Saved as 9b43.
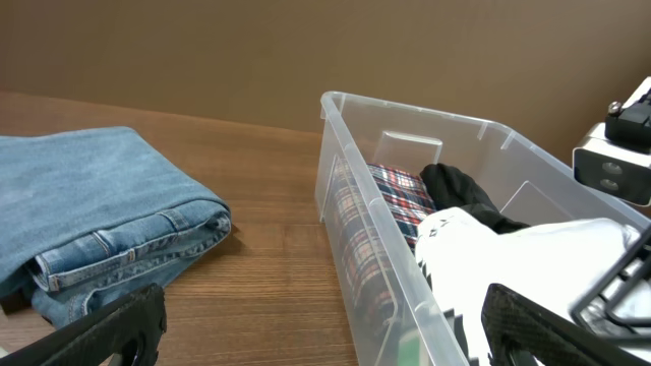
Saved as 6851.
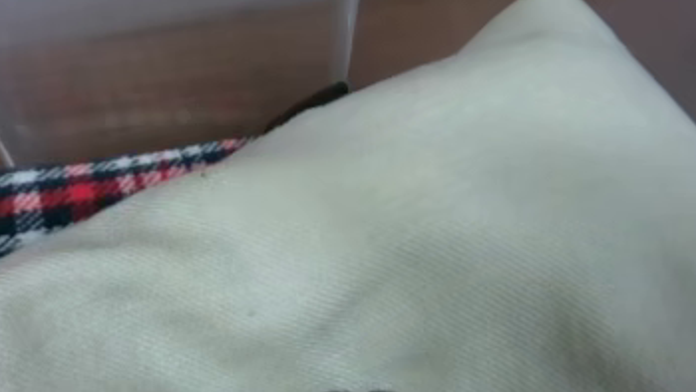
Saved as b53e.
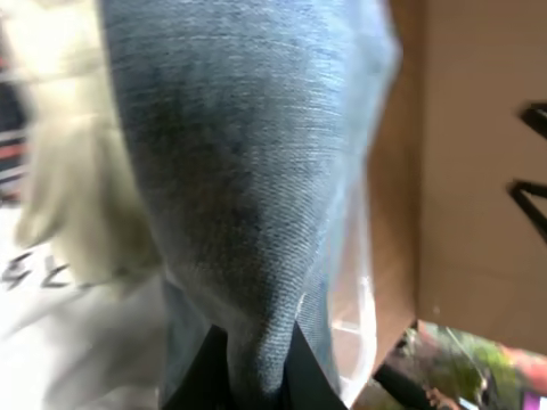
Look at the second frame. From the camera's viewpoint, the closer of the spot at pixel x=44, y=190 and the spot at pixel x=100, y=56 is the spot at pixel x=44, y=190.
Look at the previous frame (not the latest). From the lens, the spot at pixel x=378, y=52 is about 253 millimeters away.
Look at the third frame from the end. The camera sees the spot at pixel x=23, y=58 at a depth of 484 millimeters.
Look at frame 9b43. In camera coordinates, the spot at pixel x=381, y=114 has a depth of 425 millimeters.
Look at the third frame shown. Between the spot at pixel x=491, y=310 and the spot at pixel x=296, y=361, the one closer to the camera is the spot at pixel x=296, y=361.
